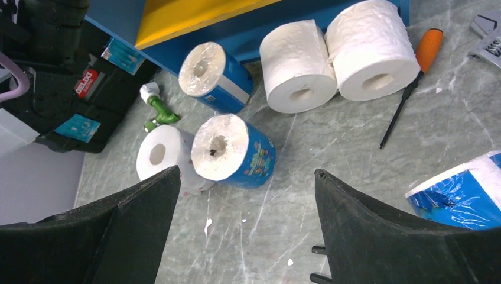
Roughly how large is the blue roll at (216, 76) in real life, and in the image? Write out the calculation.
True size ≈ 14.2 cm
Endpoints: (185, 59), (250, 95)
Size in pixels = sqrt((250 - 185)^2 + (95 - 59)^2) = 74 px
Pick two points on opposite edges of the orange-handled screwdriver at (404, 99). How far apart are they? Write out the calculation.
True size ≈ 18.3 cm
Endpoints: (383, 147), (437, 29)
Size in pixels = sqrt((437 - 383)^2 + (147 - 29)^2) = 130 px
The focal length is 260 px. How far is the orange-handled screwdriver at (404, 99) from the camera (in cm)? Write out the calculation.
Distance = focal length * true size / size in pixels = 260 * 18.3 / 130 = 36.6 cm
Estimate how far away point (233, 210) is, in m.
0.477
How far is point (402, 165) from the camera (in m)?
0.359
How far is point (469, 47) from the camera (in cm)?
35.6
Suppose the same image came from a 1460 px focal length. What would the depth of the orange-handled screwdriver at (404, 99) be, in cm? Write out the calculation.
Distance = focal length * true size / size in pixels = 1460 * 18.3 / 130 = 205.5 cm
